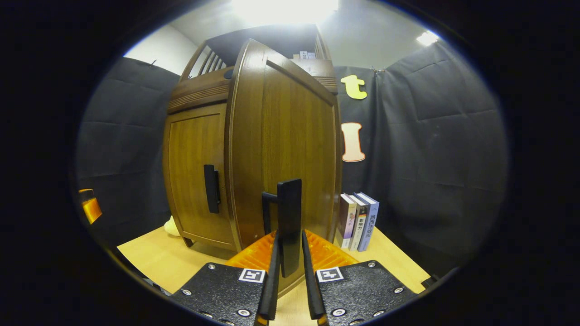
(1) Estimate how far from the lens pixel column 349, row 261 is.
Solution: 7.2 cm.
(2) Which one's further back, pixel column 360, row 156 or pixel column 289, row 190?
Solution: Pixel column 360, row 156.
(3) At what distance from the camera does pixel column 309, row 69 appear?
Solution: 32.5 cm.
(4) Which is nearer in depth, pixel column 209, row 87 or pixel column 296, row 189?
Solution: Pixel column 296, row 189.
